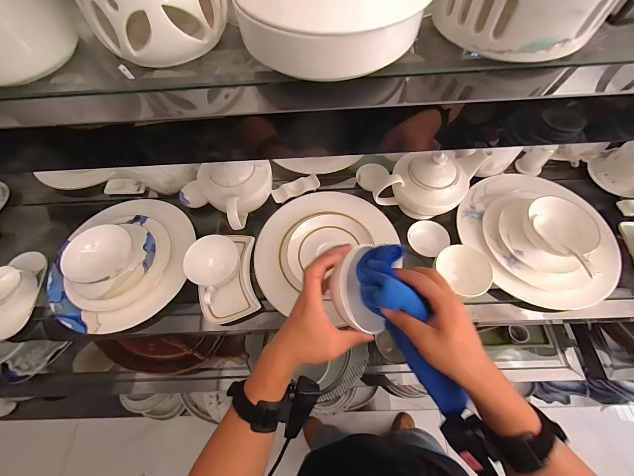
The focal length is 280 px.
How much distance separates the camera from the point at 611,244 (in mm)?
511

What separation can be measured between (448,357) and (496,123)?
6.080ft

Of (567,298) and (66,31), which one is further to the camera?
(567,298)

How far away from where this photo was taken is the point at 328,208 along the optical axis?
0.563m

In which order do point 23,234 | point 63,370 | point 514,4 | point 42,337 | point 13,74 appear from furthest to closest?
point 63,370 → point 23,234 → point 42,337 → point 13,74 → point 514,4

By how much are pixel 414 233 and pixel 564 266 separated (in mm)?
231

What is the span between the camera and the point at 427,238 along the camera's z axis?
0.522 m

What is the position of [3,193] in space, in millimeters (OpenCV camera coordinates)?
(-710, -100, 633)

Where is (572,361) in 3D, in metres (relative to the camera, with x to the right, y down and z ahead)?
(0.701, 0.337, 0.767)

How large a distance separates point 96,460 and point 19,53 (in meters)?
1.694

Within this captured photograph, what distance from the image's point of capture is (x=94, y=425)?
1.258m

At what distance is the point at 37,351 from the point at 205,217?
0.660 meters

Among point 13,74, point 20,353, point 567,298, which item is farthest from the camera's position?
point 20,353

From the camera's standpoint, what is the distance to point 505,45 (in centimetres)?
20.0

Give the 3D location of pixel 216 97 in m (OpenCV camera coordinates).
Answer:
(-0.097, -0.136, 0.271)

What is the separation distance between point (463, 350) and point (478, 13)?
0.942 feet

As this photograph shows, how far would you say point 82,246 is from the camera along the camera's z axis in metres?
0.484

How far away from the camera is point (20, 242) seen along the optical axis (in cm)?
64.7

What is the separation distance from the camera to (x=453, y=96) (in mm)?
252

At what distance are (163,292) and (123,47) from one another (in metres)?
0.432

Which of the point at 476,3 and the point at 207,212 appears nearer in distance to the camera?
the point at 476,3

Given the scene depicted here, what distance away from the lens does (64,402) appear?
1.222 m

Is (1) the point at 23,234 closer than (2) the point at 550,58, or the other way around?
(2) the point at 550,58
